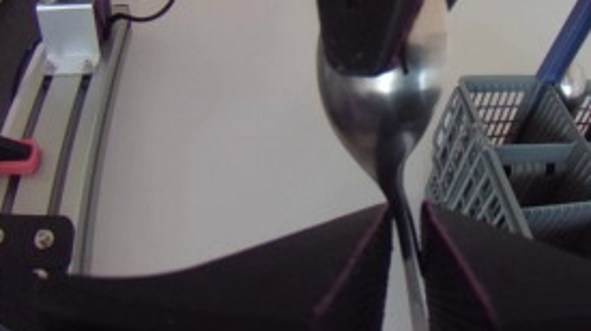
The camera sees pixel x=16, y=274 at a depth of 10.6 in.
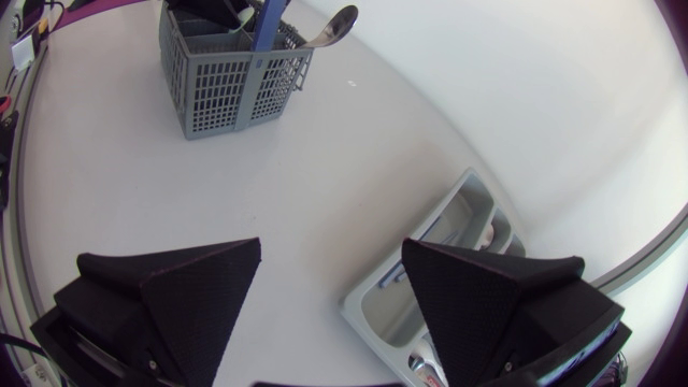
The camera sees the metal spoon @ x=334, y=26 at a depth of 9.3 in.
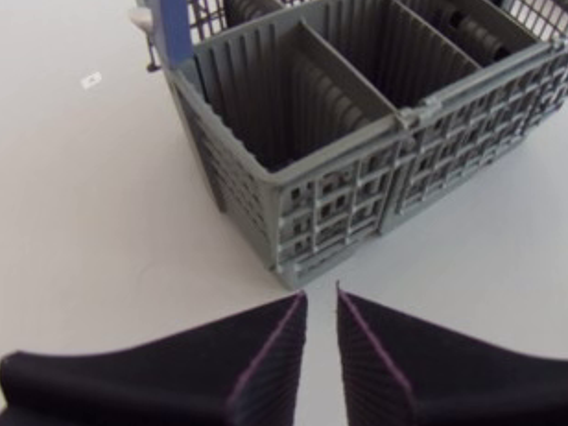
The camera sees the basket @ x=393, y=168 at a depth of 6.6 in.
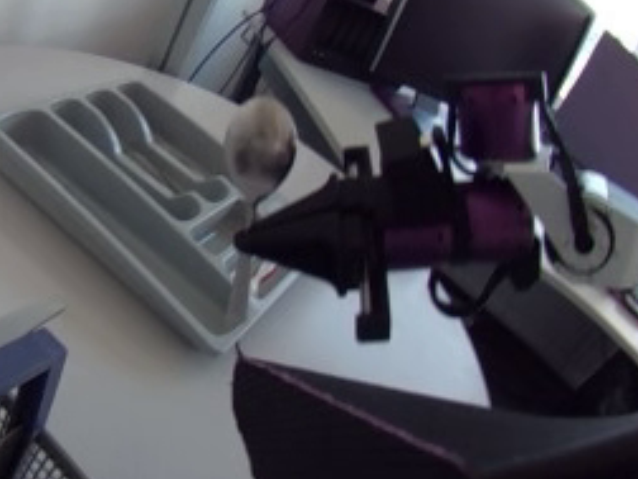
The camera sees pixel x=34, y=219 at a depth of 21.5 in.
